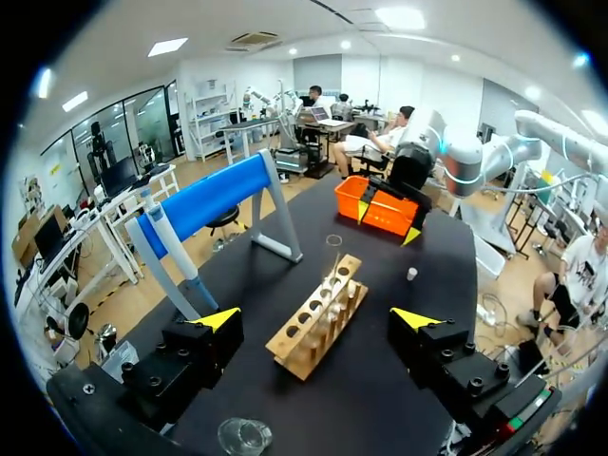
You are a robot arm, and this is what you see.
Please compare the surface at (224,77) and the surface at (392,136) and say which is nearer to the camera.
the surface at (392,136)
Tell me how far into the scene the surface at (145,303) sits, measured from the camera. Measure in meters.
1.15 meters
delta depth the surface at (356,164) vs the surface at (327,232) in meters?
2.53 meters
